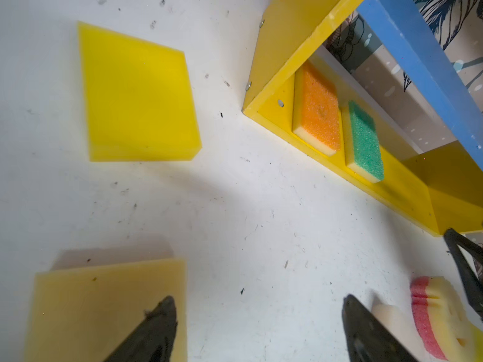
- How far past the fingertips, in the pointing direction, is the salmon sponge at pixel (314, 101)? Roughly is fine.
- Approximately 23 centimetres.
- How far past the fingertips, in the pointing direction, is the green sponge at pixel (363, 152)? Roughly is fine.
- Approximately 24 centimetres.
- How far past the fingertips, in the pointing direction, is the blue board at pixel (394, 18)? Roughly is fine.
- Approximately 13 centimetres.
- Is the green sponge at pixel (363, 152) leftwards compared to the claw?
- No.
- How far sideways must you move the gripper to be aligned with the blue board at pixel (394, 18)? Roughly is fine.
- 10 centimetres to the right.
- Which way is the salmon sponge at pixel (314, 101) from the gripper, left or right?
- Right.
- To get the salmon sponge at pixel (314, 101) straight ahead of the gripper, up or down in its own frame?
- Up.
